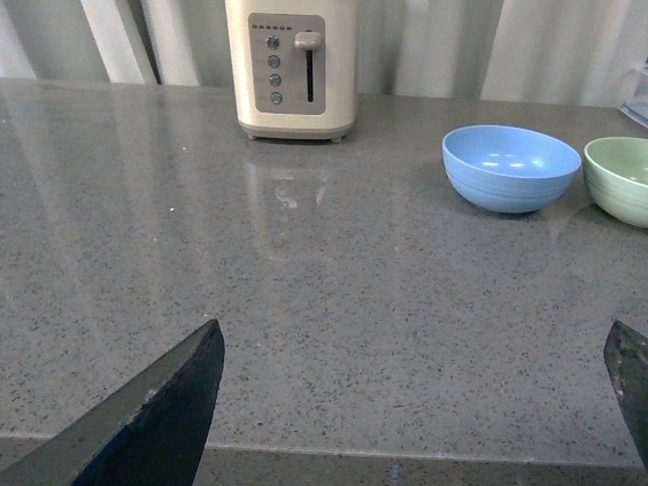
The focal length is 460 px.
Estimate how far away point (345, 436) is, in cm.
24.1
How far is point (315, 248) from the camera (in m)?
0.390
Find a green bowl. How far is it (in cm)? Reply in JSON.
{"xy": [637, 166], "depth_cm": 49.1}
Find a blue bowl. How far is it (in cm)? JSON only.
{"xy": [491, 177], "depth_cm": 39.8}
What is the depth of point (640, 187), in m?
0.388
